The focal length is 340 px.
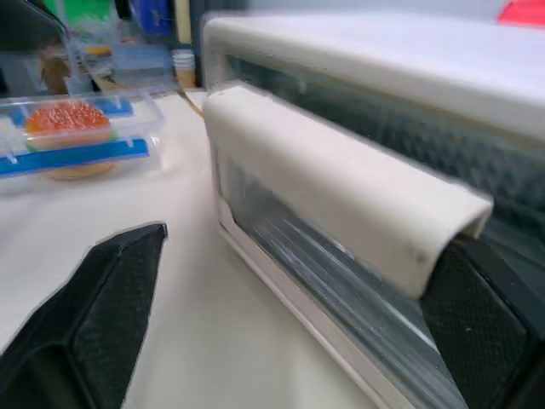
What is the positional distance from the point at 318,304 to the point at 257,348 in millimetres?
53

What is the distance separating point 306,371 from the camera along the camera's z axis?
8.04 inches

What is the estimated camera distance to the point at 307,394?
193 mm

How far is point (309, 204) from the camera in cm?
11.0

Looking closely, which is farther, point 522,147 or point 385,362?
point 385,362

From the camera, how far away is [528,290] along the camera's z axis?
0.062m

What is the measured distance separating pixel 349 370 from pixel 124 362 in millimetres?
149

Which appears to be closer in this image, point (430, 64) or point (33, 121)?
point (430, 64)

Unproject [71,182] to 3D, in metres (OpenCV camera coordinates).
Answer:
(-0.226, -0.023, 0.388)

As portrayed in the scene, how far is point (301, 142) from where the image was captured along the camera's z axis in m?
0.112

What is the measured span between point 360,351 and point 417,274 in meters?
0.114

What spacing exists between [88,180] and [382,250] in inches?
15.39

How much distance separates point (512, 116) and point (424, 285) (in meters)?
0.049

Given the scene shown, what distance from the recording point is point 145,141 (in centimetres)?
37.8

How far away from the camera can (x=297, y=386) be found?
0.197 meters

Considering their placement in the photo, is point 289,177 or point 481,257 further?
point 289,177

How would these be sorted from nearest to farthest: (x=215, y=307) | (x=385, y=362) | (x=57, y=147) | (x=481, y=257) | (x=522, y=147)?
(x=481, y=257) → (x=522, y=147) → (x=385, y=362) → (x=215, y=307) → (x=57, y=147)

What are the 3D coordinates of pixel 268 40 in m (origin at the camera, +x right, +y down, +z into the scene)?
(0.001, -0.078, 0.161)

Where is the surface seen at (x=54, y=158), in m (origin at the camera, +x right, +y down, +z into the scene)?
(-0.219, -0.046, 0.344)

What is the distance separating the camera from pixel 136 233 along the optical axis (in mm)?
85

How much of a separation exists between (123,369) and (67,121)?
0.384 meters

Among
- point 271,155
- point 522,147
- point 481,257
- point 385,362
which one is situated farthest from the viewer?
point 385,362

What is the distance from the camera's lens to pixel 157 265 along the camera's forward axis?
95 mm
